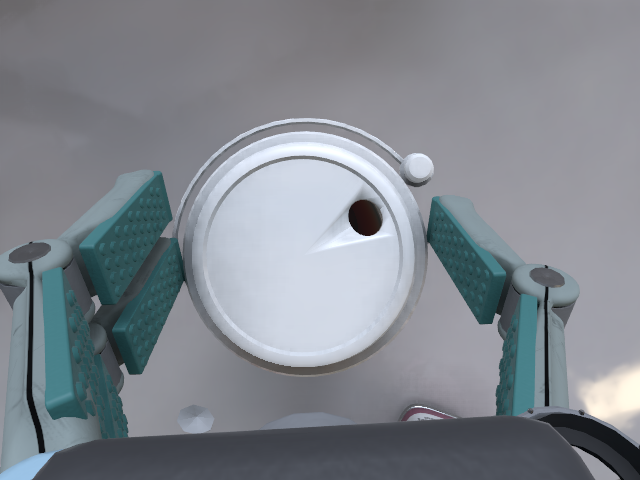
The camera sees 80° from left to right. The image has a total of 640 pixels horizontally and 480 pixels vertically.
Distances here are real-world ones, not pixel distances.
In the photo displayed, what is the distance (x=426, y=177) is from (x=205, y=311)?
9.6 cm

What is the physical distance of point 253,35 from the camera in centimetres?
25.2

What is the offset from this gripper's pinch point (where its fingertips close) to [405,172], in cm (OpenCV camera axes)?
(3.8, -2.4, 1.1)

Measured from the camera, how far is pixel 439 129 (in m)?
0.258

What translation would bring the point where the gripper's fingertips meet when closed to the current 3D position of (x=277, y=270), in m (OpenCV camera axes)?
(-0.009, 0.012, 0.001)

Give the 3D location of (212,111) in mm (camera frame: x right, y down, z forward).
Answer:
(-73, -87, 259)

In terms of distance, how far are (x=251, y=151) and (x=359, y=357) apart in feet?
0.281

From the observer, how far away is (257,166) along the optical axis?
0.132 m

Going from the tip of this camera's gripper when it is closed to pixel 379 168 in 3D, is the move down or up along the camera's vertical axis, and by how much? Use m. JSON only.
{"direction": "up", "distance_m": 0.025}

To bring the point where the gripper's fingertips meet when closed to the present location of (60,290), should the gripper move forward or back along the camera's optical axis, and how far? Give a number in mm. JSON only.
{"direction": "back", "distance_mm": 59}

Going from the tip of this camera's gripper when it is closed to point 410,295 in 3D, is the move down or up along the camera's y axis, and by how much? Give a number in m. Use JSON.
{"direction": "down", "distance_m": 0.021}

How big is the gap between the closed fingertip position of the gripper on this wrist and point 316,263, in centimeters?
1.0

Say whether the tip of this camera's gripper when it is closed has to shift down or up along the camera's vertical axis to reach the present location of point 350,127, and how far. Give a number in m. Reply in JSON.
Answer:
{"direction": "up", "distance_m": 0.042}

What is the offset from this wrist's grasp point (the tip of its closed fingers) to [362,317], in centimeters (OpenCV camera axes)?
(2.0, 2.8, 0.0)

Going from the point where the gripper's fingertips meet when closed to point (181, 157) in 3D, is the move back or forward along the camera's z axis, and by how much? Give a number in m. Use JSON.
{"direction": "forward", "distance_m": 0.131}

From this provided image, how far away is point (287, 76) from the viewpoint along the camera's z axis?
25.5 centimetres

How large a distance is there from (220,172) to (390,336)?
0.286 ft

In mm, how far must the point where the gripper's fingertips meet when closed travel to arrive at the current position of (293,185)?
18

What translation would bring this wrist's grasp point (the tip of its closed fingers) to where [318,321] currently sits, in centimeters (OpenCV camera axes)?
(0.5, 2.9, 0.0)

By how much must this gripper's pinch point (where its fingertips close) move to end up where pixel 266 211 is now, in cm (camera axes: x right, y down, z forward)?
(-1.3, -0.9, 0.0)
